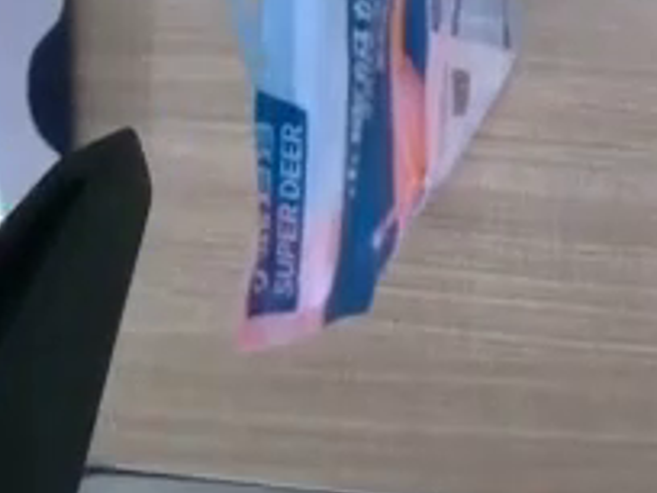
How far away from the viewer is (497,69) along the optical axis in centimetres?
36.1

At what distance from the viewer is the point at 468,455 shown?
0.405 meters

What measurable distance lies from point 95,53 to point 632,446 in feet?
0.830

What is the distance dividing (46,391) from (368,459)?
0.322 m

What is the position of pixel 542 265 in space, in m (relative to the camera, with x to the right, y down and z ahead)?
(0.081, 0.007, 0.387)

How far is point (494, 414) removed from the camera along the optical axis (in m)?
0.400

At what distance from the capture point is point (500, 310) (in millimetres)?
393

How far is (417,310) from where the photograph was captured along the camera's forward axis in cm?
40.0

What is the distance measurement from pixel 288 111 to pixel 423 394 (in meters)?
0.206

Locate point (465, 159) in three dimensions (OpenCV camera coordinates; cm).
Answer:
(5.2, -3.3, 38.7)

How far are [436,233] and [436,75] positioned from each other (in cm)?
10.8

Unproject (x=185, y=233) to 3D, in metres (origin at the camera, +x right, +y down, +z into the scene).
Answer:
(-0.053, -0.006, 0.416)

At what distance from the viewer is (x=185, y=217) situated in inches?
16.32

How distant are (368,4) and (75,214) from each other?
14.5 cm

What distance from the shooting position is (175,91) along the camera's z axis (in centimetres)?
40.8

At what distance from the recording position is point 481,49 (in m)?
0.338

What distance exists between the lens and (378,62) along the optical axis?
253 millimetres

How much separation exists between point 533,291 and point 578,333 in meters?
0.023
